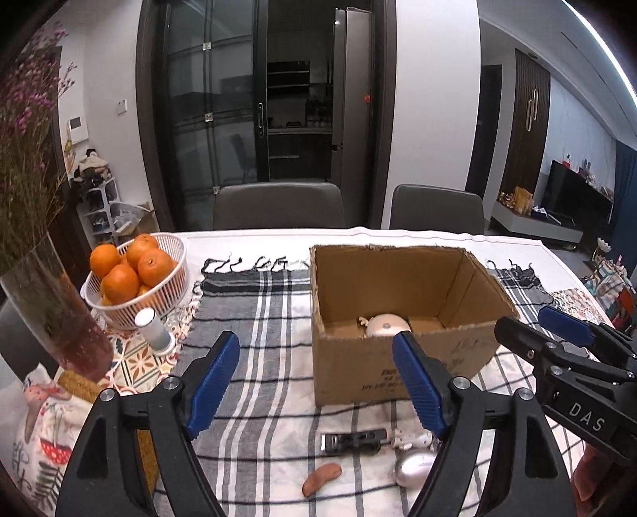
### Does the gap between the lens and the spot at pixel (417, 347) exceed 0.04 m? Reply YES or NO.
YES.

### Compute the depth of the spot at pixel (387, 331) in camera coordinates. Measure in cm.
33.2 cm.

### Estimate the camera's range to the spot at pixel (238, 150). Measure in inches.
52.5 in.

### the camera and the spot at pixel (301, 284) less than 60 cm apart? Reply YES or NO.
YES.

